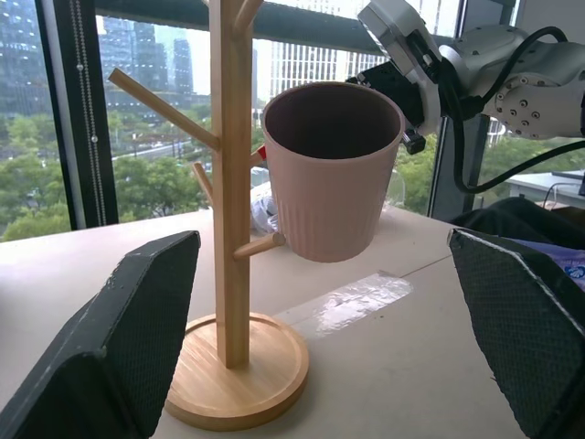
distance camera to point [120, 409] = 62 millimetres
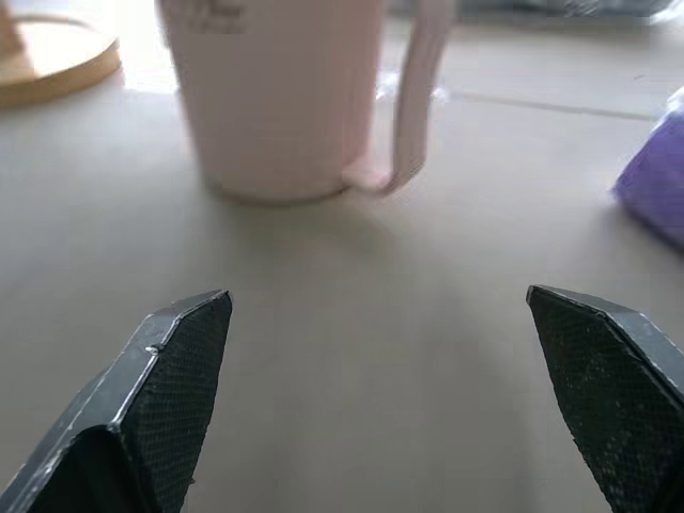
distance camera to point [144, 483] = 61 millimetres
